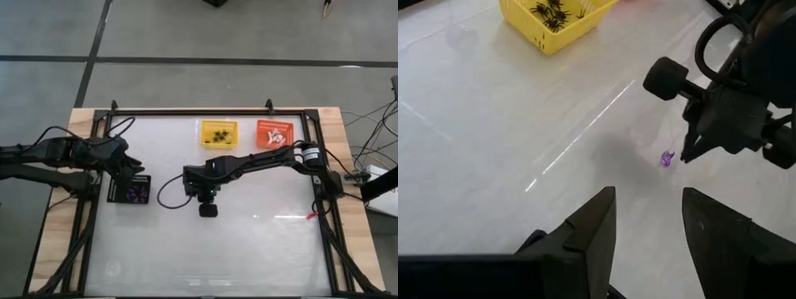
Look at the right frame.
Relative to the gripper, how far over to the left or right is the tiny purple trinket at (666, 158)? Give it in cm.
Right 4.9 centimeters

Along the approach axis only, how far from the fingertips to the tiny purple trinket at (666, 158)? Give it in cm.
27.4 centimeters

